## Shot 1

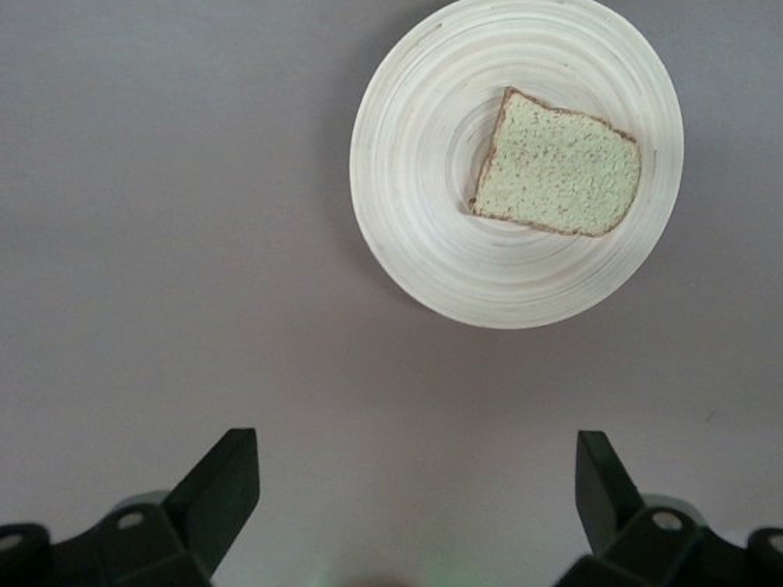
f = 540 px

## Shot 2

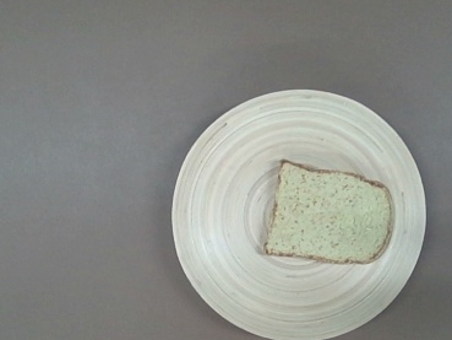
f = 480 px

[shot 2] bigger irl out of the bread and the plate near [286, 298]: the plate
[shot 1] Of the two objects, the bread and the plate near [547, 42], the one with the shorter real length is the bread.
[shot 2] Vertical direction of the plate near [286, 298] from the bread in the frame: down
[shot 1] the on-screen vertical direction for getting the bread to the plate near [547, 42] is up
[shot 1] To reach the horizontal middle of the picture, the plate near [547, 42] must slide left.
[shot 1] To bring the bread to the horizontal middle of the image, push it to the left.
